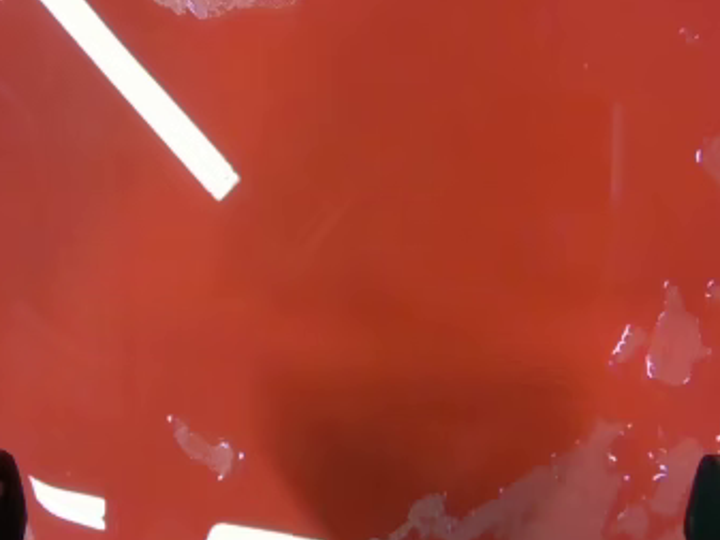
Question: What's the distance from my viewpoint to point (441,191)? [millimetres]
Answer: 121

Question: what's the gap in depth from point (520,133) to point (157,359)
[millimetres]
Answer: 23

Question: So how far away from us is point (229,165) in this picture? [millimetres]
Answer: 129

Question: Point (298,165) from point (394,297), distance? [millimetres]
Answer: 30

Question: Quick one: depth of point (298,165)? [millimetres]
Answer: 126

